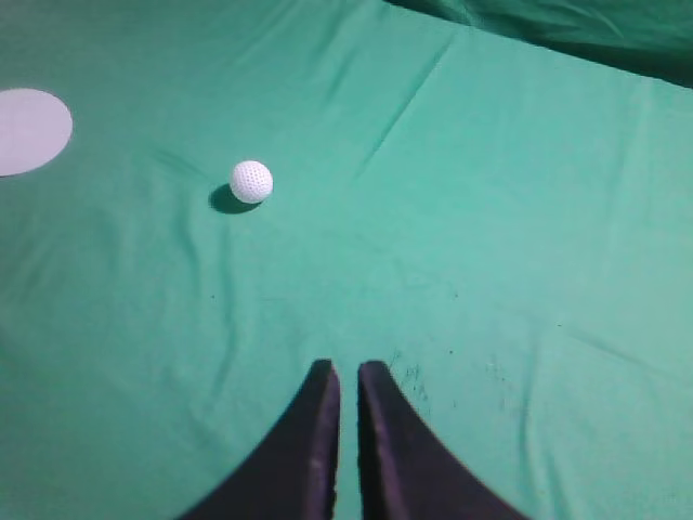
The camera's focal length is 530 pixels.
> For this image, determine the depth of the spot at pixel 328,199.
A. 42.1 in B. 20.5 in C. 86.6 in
B
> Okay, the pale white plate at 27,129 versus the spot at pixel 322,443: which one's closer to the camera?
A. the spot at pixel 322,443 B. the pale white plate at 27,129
A
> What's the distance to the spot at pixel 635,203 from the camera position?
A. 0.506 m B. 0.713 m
A
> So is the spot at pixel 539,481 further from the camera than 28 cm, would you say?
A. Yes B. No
A
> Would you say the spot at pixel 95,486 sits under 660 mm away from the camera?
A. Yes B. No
A
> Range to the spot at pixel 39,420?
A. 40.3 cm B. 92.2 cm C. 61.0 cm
A
